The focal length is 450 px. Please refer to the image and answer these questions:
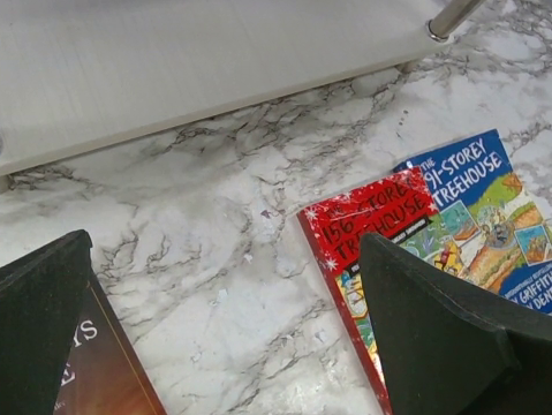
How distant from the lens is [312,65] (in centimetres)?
42.3

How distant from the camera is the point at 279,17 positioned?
42.8 centimetres

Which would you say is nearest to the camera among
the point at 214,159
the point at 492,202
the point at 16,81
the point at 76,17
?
the point at 16,81

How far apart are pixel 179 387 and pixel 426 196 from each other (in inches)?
11.50

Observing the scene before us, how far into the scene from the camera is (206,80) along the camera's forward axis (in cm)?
37.8

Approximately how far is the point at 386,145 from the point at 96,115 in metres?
0.313

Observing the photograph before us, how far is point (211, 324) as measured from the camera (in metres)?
0.380

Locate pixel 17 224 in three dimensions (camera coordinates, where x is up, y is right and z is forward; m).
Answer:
(-0.014, -0.208, 0.349)

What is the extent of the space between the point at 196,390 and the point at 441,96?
44.0 centimetres

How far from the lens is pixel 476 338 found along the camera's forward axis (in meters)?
0.079

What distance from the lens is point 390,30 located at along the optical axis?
475mm

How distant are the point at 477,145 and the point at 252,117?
255mm

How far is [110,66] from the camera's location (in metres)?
0.350

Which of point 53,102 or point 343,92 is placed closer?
point 53,102

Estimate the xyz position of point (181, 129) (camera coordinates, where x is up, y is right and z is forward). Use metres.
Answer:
(0.075, -0.091, 0.426)

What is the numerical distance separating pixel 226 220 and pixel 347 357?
0.535 feet

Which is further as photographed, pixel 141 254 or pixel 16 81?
pixel 141 254

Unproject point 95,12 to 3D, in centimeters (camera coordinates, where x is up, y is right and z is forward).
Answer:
(16.4, -15.2, 36.1)

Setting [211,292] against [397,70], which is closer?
[211,292]

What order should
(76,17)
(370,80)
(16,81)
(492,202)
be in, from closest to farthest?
1. (16,81)
2. (76,17)
3. (492,202)
4. (370,80)

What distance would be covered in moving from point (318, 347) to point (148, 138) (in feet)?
0.798

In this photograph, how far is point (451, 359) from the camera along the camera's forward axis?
0.089 metres

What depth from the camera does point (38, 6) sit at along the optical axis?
13.56 inches
